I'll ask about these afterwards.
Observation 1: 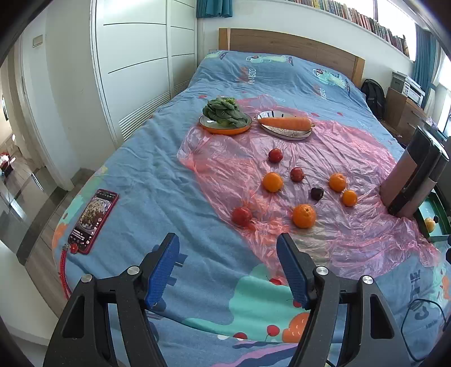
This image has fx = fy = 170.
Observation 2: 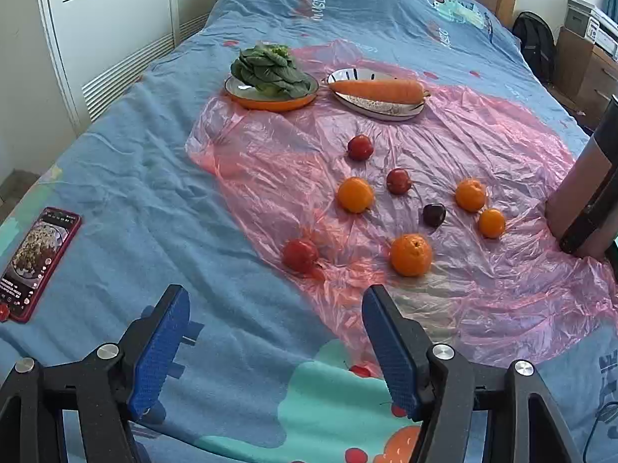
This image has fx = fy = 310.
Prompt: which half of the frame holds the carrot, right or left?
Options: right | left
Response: right

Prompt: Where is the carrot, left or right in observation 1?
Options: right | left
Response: right

